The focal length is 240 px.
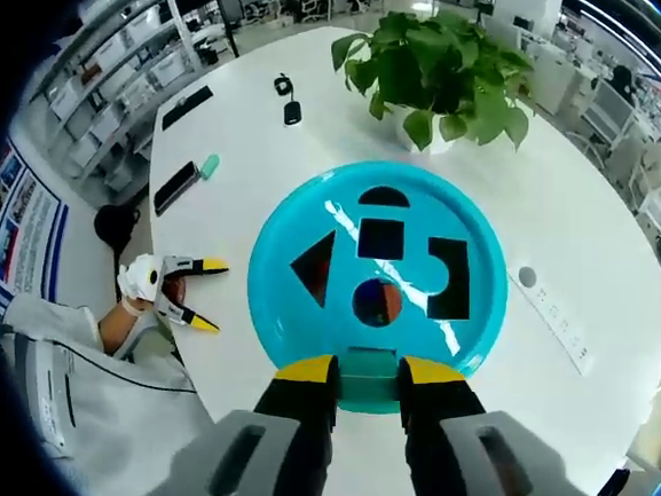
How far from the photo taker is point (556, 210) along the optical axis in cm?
35.1

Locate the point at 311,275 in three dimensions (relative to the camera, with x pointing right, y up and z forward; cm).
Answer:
(-1.5, -2.1, 18.0)

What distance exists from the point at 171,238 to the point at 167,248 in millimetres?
24

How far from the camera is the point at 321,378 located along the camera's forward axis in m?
0.086

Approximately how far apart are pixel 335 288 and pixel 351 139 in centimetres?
43.4

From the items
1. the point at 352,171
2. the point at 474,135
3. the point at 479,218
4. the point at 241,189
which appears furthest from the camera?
the point at 241,189

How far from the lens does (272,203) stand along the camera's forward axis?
46.3 cm

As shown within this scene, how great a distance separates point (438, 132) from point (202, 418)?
742 millimetres

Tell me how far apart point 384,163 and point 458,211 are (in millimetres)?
79

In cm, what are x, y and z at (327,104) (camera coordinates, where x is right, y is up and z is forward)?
(-2.0, 39.6, 58.5)

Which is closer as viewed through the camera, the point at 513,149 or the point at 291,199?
the point at 291,199

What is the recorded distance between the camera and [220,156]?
0.569 meters

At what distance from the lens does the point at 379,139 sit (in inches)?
19.42

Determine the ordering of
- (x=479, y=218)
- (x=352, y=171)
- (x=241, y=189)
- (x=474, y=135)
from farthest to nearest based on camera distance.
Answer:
(x=241, y=189) → (x=474, y=135) → (x=352, y=171) → (x=479, y=218)

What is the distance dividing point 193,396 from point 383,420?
0.383m

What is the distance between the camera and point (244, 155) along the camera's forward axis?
548 mm

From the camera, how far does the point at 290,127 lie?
1.845 ft

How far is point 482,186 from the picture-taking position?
1.327ft

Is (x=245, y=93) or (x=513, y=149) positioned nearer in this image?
(x=513, y=149)

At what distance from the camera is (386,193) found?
0.201m

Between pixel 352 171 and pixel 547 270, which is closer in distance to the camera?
pixel 352 171

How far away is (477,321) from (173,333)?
0.498m

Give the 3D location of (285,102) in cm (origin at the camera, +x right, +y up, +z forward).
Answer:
(-14.9, 44.0, 63.1)
